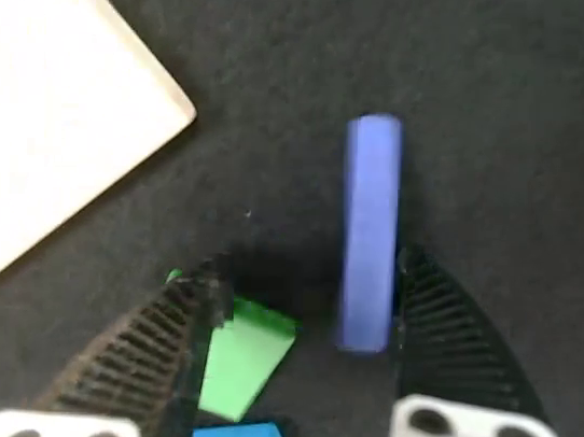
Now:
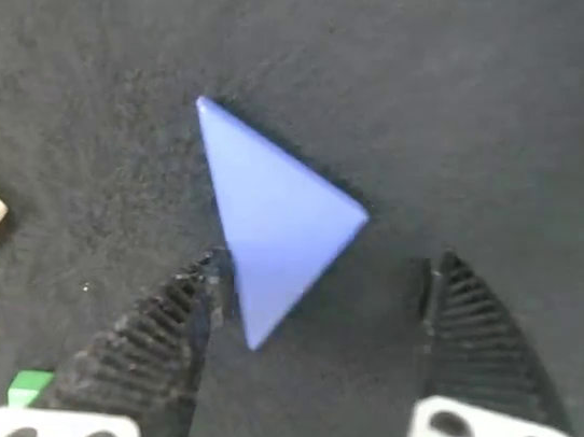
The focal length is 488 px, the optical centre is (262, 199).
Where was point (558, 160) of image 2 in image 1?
out of view
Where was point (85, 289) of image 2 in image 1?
[246, 216]
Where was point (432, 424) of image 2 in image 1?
on the gripper
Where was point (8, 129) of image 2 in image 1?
[220, 20]
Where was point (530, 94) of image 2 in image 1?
out of view
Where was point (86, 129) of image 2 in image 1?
[308, 37]
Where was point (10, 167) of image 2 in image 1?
[209, 65]
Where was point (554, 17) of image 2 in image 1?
out of view
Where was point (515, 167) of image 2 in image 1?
out of view
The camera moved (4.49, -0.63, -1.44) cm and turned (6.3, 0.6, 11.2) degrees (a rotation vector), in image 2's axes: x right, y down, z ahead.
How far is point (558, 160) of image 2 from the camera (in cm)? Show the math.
Match in image 1: out of view, so can't triangulate
Depth by eye ≈ 12.7 cm
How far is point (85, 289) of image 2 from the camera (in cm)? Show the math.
Match in image 1: (246, 216)
Lens distortion: small
Corrected for the turn = (246, 216) rotated by (-6.3, -0.6, -11.2) degrees = (250, 273)
Shift in x = 250 - 85 = 165 px
Pixels from centre = 250 - 262 = -12 px
Depth = (focal length × move right - pixels from centre × move ahead) / shift = (488 × 4.49 - (-12) × (-1.44)) / 165 = (2191.12 - 17.28) / 165 = 2173.84 / 165 = 13.2 cm
